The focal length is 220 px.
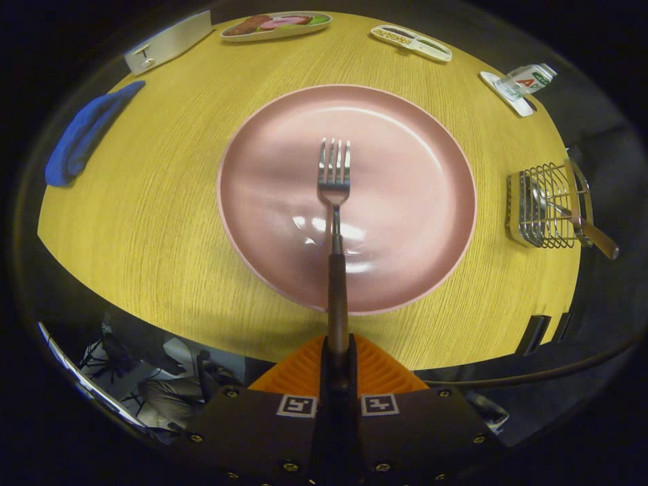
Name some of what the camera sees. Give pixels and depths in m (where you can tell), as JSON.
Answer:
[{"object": "small bottle", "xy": [526, 79]}, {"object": "blue cloth", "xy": [86, 131]}, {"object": "round yellow wood-grain table", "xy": [161, 223], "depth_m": 0.155}, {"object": "white box", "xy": [168, 42]}, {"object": "picture card", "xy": [276, 25]}, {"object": "white tray", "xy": [411, 42]}]

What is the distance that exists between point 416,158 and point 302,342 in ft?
0.68

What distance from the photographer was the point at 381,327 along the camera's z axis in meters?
0.17

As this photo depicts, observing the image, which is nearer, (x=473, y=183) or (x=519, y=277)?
(x=473, y=183)

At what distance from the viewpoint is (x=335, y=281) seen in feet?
0.43

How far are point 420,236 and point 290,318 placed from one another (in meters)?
0.13

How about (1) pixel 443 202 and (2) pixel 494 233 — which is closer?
(1) pixel 443 202

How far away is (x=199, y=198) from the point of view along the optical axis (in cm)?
16.0

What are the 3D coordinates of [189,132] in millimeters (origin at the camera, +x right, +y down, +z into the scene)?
(-137, -127, 164)

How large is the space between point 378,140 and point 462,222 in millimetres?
110

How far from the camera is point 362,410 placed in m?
0.06

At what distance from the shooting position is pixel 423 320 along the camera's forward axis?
0.586 ft

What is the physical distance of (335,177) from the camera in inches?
6.43

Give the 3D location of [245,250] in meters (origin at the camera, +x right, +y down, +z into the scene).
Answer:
(-0.052, 0.005, 0.141)

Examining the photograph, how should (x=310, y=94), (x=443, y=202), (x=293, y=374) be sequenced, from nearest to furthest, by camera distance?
(x=293, y=374) → (x=310, y=94) → (x=443, y=202)

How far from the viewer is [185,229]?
0.16m

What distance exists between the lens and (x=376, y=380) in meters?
0.08

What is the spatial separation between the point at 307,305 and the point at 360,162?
13.3 centimetres
